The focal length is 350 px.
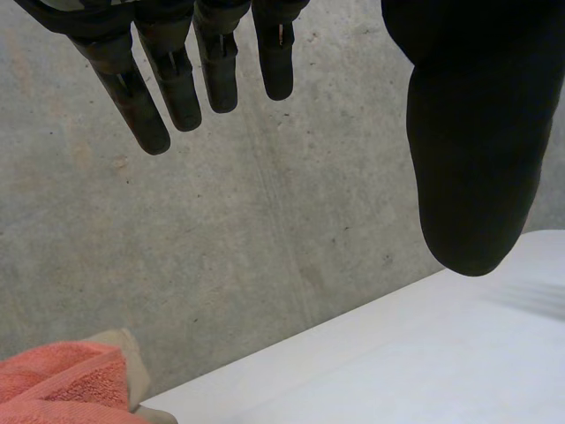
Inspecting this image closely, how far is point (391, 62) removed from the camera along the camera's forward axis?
773 mm

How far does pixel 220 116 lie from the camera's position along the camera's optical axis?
0.66m

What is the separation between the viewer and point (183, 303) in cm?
62.9

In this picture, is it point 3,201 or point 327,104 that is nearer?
point 3,201

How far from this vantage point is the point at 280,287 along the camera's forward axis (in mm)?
686

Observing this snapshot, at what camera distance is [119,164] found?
60.0 cm

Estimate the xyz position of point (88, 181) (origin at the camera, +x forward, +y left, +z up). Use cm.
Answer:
(58.5, 33.0, 5.7)

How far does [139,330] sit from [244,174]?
338 mm

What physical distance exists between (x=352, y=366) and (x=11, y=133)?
0.65 m

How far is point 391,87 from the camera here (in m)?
0.77

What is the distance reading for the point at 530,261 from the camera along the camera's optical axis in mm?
694

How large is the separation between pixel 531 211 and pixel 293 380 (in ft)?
2.55

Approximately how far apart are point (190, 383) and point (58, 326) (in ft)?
0.79

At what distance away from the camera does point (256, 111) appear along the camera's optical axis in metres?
0.68

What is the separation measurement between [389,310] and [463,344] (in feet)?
0.65

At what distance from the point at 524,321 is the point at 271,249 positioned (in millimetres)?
423

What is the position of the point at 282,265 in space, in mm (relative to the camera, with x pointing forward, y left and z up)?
(688, 3, -100)

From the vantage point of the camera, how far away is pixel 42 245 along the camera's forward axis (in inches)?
22.15

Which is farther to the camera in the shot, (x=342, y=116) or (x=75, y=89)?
(x=342, y=116)

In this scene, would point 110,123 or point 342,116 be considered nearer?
point 110,123

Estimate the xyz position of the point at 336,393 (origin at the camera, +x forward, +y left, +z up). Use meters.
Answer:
(0.457, -0.071, -0.237)
